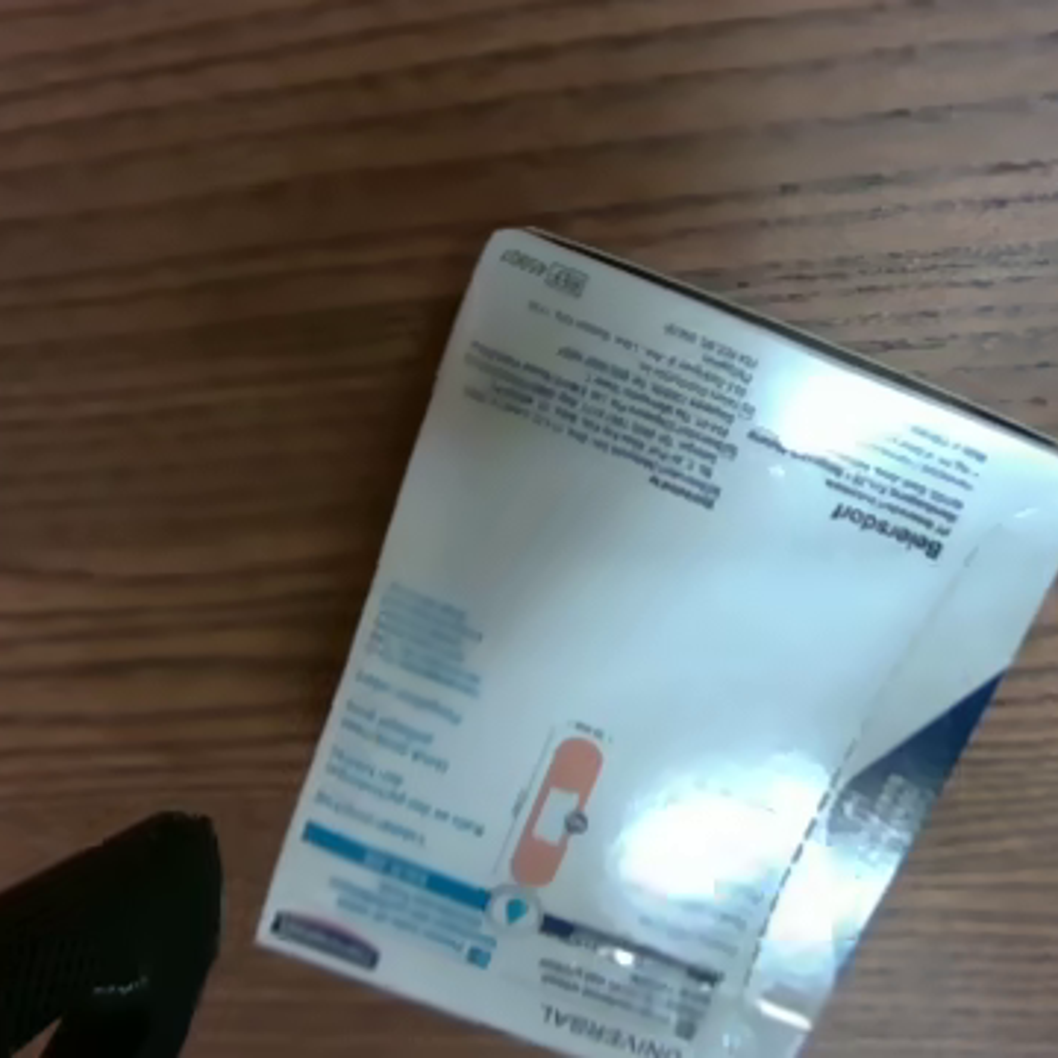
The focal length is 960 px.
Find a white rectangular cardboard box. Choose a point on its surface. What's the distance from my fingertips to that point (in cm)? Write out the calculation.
Where the fingertips would meet: pixel (661, 870), depth ≈ 9.5 cm
White rectangular cardboard box: pixel (686, 662), depth ≈ 12.3 cm
Forward = object depth - fingertip depth = 12.3 - 9.5 = 2.8 cm
Right of the fingertips ≈ 0.3 cm
Down from the fingertips ≈ -1.7 cm
Straight-line distance = √(forward² + right² + down²) = √(2.8² + 0.3² + (-1.7)²) = 3.3 cm
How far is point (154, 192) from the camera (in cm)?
14.9
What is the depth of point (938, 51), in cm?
13.7
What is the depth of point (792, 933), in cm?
13.3
